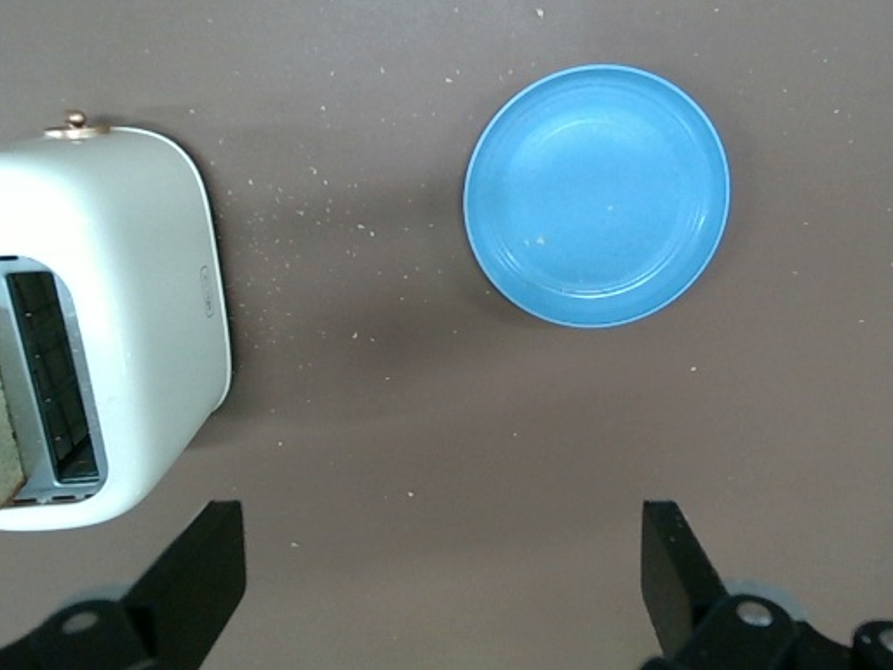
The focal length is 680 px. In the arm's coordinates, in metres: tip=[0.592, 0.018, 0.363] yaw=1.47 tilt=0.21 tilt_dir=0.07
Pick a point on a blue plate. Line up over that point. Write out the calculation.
Blue plate: at (596, 199)
Going straight down, the gripper lands at: (455, 199)
Gap right in the image ≈ 0.108 m
Gap up in the image ≈ -0.002 m
Image right, in the arm's axes = (cos(yaw), sin(yaw)) = (cos(1.47), sin(1.47)) = (0.101, 0.995)
Image up, in the arm's axes = (-sin(yaw), cos(yaw)) = (-0.995, 0.101)
Move = gap right × image right + gap up × image up = 0.108 × (0.101, 0.995) + (-0.002) × (-0.995, 0.101) = (0.013, 0.107) m
Goal = tip + move = (0.592, 0.018) + (0.013, 0.107) = (0.605, 0.125) m
Length of the move = √(0.013² + 0.107²) = 0.108 m
Lined up before moving (within 0.02 m)? 0.108 ≥ 0.02, so no
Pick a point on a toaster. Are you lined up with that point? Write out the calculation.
Toaster: at (77, 227)
Going straight down, the gripper lands at: (455, 199)
Gap right in the image ≈ -0.197 m
Gap up in the image ≈ 0.025 m (as if seen from straight overhead; perspective puts the point's pixel below the landing spot)
Image right, in the arm's axes = (cos(yaw), sin(yaw)) = (cos(1.47), sin(1.47)) = (0.101, 0.995)
Image up, in the arm's axes = (-sin(yaw), cos(yaw)) = (-0.995, 0.101)
Move = gap right × image right + gap up × image up = -0.197 × (0.101, 0.995) + 0.025 × (-0.995, 0.101) = (-0.045, -0.193) m
Goal = tip + move = (0.592, 0.018) + (-0.045, -0.193) = (0.547, -0.175) m
Length of the move = √((-0.045)² + (-0.193)²) = 0.198 m
Lined up (within 0.02 m)? 0.198 ≥ 0.02, so no
